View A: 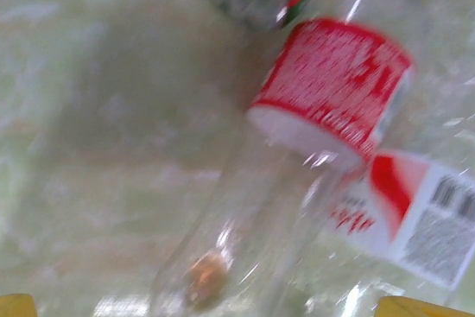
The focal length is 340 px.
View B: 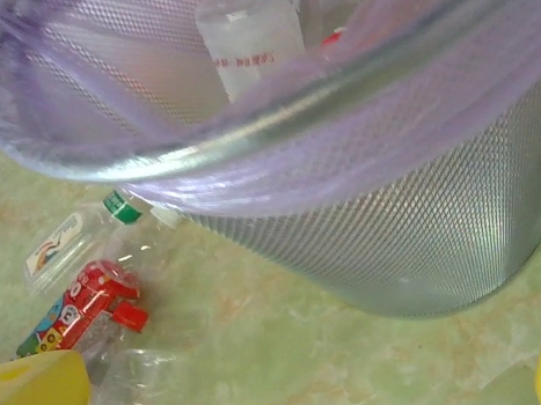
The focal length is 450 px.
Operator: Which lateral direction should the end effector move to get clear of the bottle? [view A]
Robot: left
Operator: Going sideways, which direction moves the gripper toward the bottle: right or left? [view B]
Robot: left
